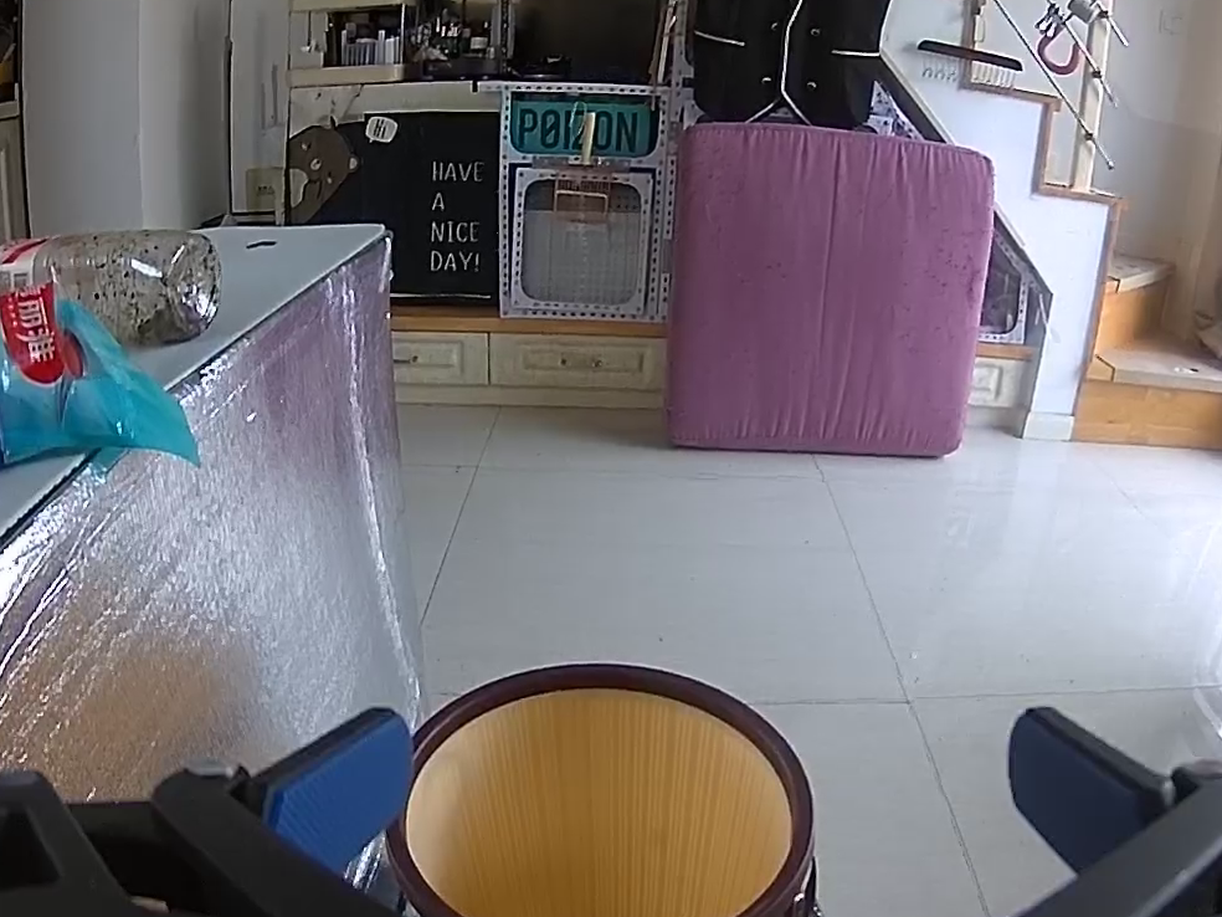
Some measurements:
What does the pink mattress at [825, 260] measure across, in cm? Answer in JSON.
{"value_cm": 71.6}
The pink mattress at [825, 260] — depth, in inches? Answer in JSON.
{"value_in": 79.8}
